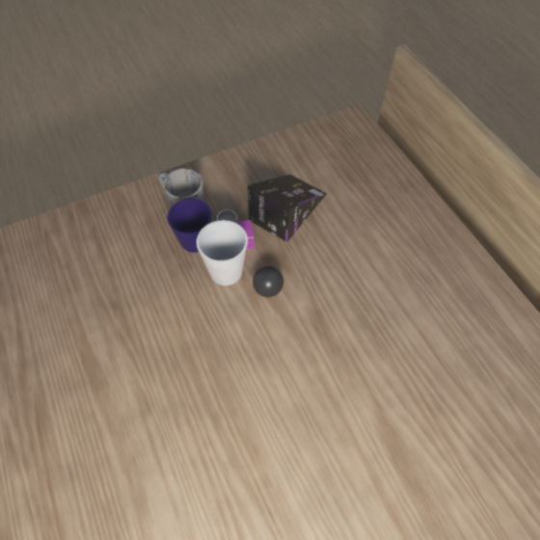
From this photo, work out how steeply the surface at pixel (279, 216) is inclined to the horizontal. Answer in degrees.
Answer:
90
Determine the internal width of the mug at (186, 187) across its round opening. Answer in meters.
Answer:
0.07
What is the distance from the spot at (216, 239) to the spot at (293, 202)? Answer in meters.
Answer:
0.16
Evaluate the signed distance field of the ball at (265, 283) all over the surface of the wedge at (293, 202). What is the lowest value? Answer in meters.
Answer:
0.08
